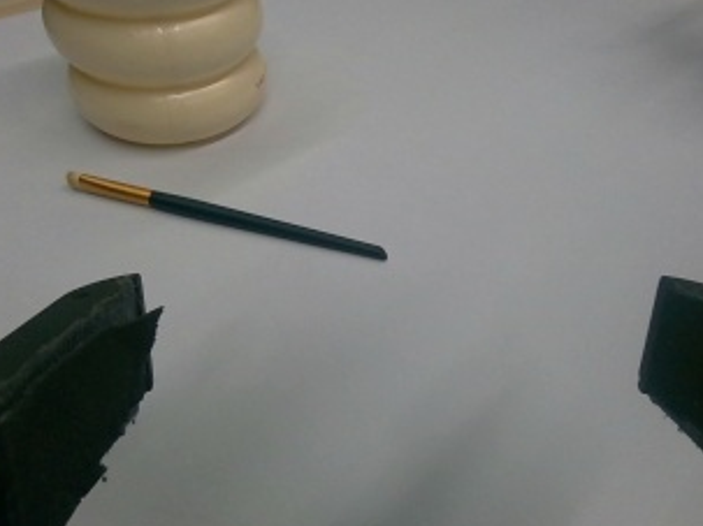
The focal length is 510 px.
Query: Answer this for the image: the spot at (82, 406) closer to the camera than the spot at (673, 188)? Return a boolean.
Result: True
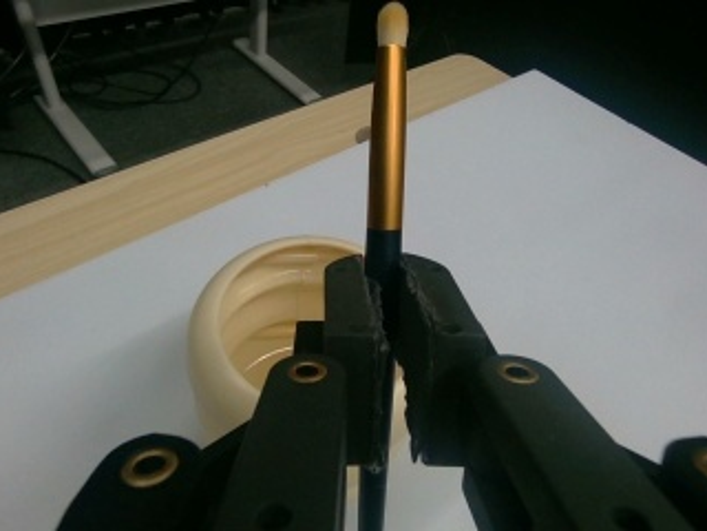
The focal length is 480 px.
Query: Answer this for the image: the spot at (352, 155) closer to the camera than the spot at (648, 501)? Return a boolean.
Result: False
